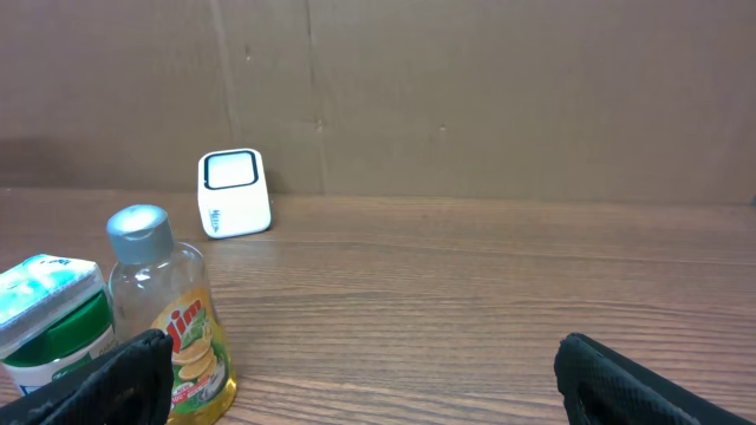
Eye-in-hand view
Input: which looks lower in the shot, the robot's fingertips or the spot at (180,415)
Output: The spot at (180,415).
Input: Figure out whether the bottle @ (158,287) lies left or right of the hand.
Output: Left.
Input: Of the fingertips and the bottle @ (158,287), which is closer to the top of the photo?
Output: The bottle @ (158,287).
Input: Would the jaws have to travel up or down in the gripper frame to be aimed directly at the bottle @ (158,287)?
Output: Down.
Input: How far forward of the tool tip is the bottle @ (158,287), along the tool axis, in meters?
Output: Around 0.114 m.
